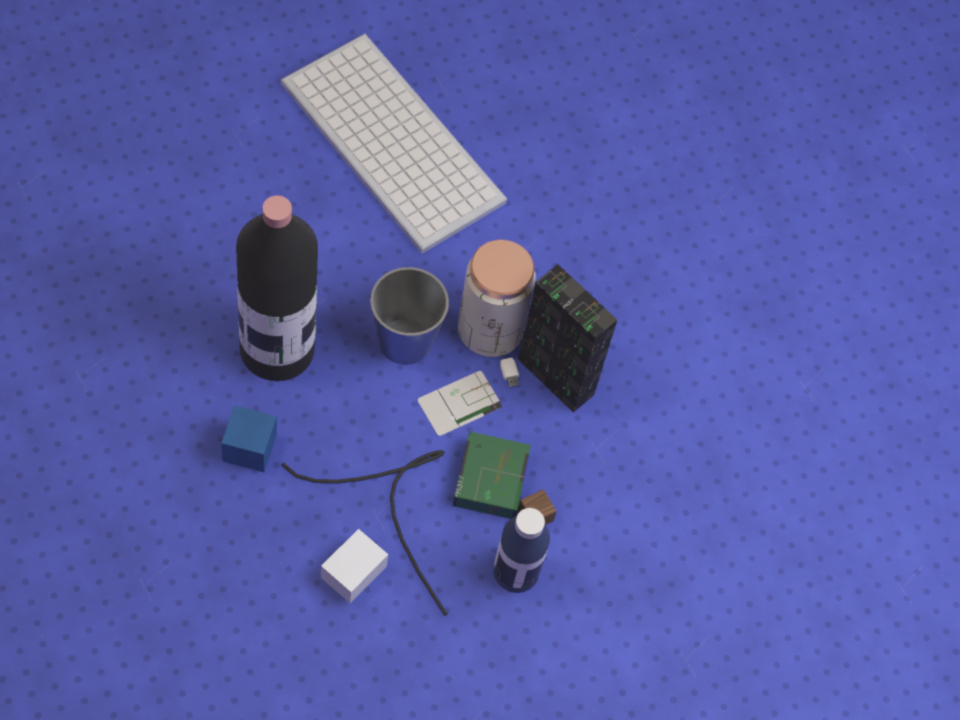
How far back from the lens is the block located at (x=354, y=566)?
2.21 m.
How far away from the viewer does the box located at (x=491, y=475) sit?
2.28 m.
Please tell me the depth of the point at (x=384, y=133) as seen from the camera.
2.50 m.
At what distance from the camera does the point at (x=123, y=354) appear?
2.34 m.
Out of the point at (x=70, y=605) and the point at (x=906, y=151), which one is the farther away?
The point at (x=906, y=151).
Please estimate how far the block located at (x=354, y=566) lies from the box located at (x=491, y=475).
0.19 m.
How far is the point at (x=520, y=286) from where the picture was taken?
2.26 m.
